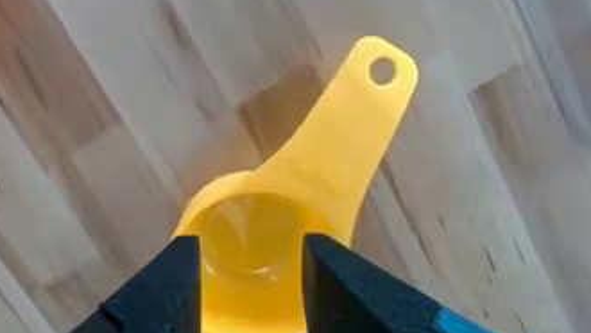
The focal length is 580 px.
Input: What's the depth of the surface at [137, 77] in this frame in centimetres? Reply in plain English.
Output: The estimated depth of the surface at [137, 77] from the camera is 24.1 cm.
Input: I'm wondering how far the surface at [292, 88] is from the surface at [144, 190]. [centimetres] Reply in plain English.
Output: The surface at [292, 88] lies at a distance from the surface at [144, 190] of about 8.1 cm.
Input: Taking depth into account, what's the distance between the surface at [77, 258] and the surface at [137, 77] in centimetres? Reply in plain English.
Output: The direct distance between the surface at [77, 258] and the surface at [137, 77] works out to 9.2 cm.
